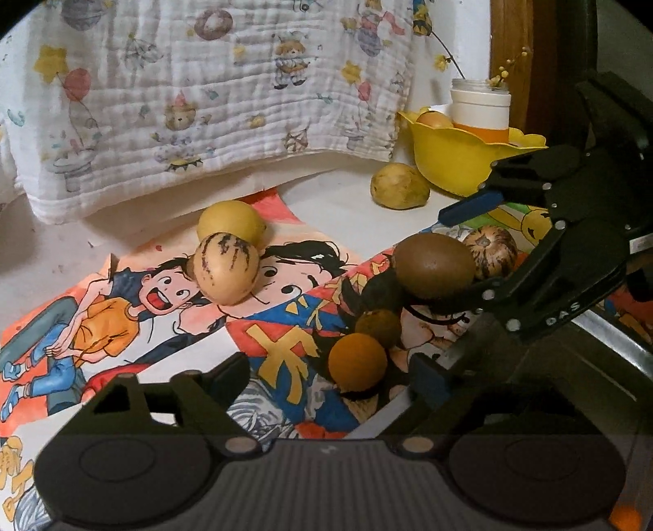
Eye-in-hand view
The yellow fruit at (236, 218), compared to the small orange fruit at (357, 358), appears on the left side in the image.
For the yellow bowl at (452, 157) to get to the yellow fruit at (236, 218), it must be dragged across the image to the left.
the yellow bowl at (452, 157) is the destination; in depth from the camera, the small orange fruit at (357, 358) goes farther
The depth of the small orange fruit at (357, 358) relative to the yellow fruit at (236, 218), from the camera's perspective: closer.
